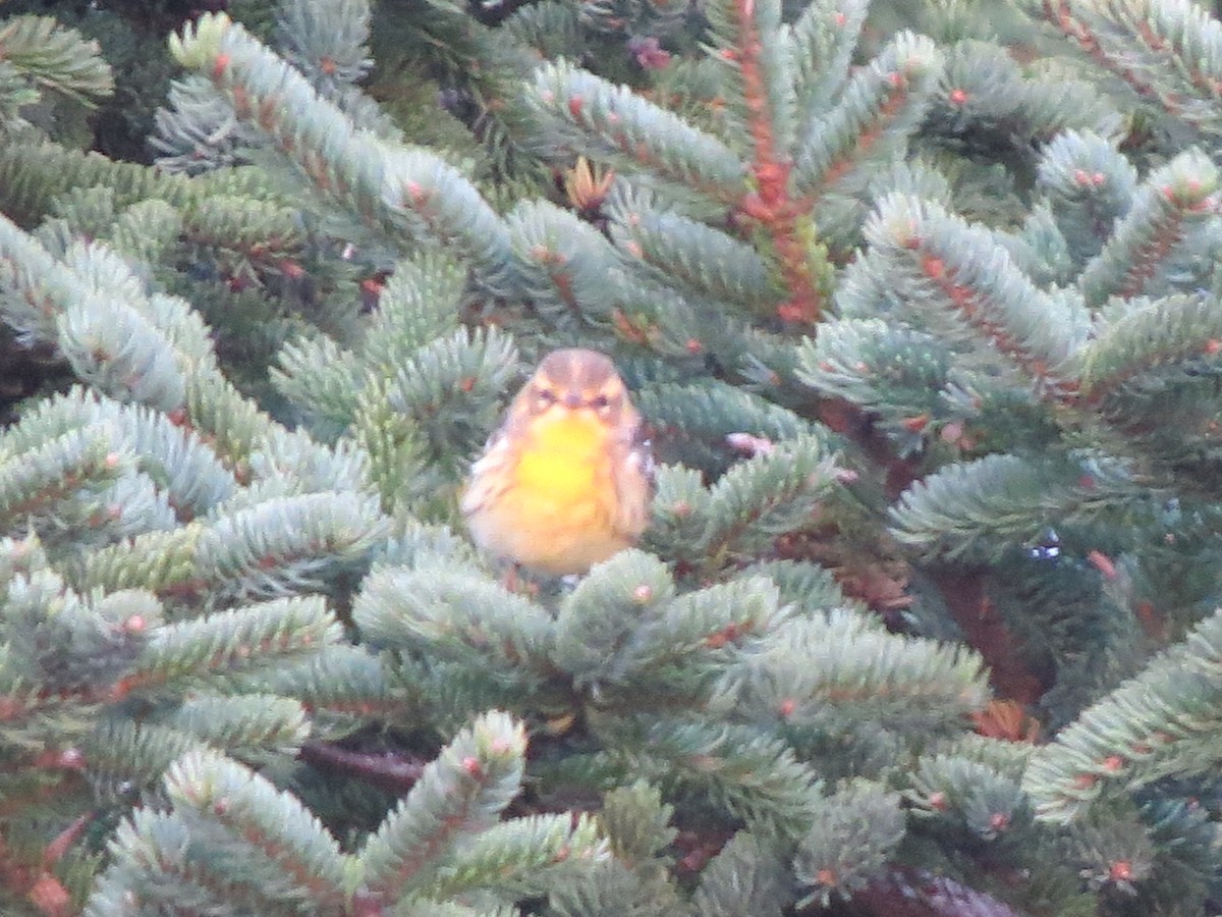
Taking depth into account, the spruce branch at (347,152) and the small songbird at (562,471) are 18 cm apart.
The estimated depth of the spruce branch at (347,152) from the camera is 83 cm.
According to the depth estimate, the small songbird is 96 cm from the camera.
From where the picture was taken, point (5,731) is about 64 cm away.
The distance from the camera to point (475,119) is 104 cm.
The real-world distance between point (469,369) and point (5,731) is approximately 21 cm.
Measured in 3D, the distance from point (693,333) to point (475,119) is 24 cm.
